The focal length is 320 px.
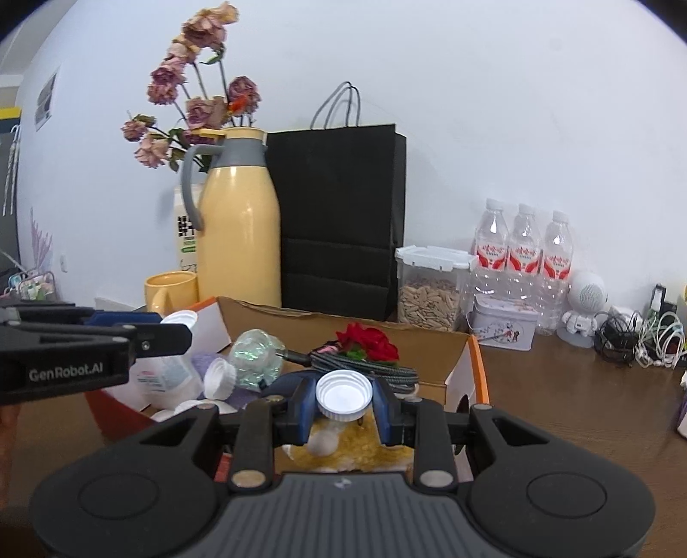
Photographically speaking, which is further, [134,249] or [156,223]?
[134,249]

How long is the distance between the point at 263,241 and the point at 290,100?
373 mm

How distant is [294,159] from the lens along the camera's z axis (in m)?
0.525

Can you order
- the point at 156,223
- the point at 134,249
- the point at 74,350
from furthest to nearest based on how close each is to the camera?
the point at 134,249 → the point at 156,223 → the point at 74,350

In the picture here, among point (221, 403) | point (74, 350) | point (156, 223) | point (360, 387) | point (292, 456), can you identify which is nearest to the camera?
point (74, 350)

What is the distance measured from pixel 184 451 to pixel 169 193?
921 mm

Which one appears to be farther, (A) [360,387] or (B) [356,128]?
(B) [356,128]

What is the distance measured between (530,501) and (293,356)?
23.7 centimetres

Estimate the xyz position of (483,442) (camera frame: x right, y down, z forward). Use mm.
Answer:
(37, 35, 73)

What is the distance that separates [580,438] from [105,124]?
1.522 metres

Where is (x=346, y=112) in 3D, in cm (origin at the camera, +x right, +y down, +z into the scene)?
(0.6, -39.8, 55.4)

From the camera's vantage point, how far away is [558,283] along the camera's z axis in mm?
465

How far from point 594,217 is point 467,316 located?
0.332 m

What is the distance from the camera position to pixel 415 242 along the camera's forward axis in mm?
598

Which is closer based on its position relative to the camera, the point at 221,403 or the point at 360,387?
the point at 360,387

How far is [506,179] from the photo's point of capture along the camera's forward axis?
496mm

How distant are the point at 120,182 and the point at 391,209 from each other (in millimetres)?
966

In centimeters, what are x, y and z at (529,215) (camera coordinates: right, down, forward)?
(33.0, -16.8, 48.2)

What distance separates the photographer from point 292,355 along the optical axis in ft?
0.883

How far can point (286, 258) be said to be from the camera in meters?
0.578

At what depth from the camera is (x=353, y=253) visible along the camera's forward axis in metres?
0.524

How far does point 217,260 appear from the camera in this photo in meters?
0.446

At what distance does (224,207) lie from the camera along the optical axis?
16.59 inches
